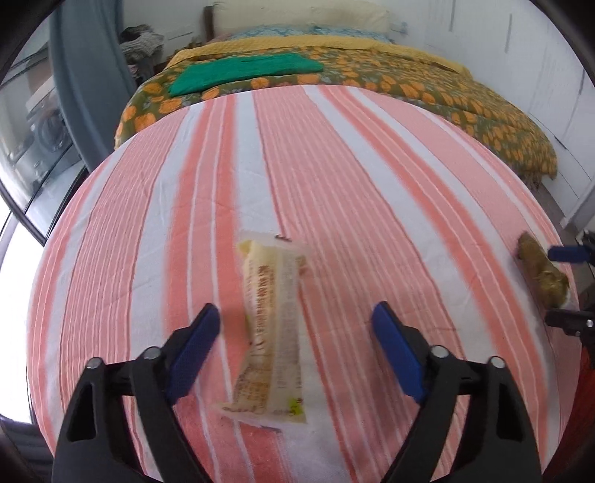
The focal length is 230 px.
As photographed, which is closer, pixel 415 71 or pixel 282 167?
pixel 282 167

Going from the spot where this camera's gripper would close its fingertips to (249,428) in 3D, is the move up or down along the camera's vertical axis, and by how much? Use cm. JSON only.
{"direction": "down", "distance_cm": 5.2}

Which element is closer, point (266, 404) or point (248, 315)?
point (266, 404)

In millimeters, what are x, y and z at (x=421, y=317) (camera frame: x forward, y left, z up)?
(114, -72, -40)

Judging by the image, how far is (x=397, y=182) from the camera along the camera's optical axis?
7.13 inches

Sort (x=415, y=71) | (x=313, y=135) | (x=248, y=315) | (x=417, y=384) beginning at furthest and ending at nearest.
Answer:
(x=415, y=71) → (x=313, y=135) → (x=248, y=315) → (x=417, y=384)

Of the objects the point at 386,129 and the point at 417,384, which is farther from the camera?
the point at 386,129

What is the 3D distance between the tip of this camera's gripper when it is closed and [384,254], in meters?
0.06

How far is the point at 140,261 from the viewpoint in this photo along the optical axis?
135mm

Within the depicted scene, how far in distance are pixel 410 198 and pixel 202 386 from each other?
7.72 inches

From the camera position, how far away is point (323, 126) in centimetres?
23.9

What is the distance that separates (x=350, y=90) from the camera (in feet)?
1.07

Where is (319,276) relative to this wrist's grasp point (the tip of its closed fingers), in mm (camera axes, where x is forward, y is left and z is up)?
(0, -13, 19)

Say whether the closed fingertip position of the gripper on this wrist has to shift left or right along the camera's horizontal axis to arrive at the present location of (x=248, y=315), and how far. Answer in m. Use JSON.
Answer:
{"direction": "left", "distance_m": 0.026}

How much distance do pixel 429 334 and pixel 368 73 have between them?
53.1cm

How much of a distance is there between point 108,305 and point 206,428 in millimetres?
104

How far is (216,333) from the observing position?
10.4 centimetres

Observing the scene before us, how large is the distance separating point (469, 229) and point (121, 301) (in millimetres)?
272

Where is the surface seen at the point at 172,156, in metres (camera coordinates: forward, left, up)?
(0.207, 0.136, 0.100)

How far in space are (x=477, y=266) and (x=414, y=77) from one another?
649mm

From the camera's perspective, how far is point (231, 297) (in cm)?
12.3

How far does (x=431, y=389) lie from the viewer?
52 mm

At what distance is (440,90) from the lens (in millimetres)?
408

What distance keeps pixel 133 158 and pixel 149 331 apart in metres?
0.23

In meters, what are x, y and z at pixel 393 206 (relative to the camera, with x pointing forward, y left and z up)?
(0.163, -0.074, 0.033)

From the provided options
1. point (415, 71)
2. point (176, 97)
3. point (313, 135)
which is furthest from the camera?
point (415, 71)

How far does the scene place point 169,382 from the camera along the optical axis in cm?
5.7
